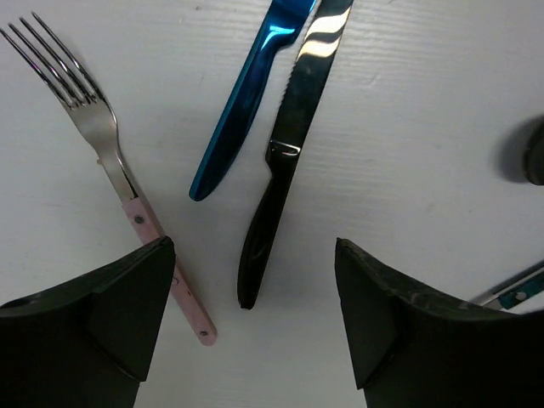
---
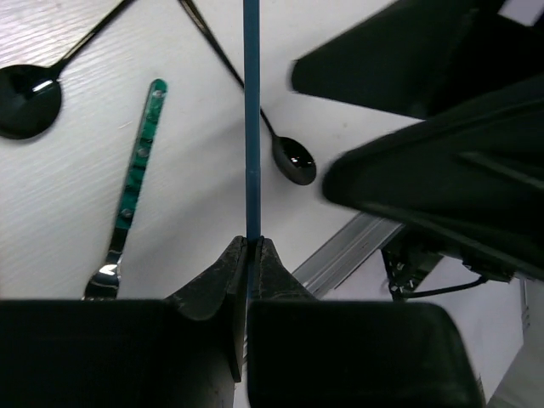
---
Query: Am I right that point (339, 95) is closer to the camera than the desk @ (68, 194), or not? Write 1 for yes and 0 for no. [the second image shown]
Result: 1
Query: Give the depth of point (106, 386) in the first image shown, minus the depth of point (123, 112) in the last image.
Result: -15.7 cm
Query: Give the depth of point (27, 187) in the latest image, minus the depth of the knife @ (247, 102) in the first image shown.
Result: 3.8 cm
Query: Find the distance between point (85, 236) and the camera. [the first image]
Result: around 21.4 cm
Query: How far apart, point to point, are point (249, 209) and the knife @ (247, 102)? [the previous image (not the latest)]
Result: around 6.3 cm
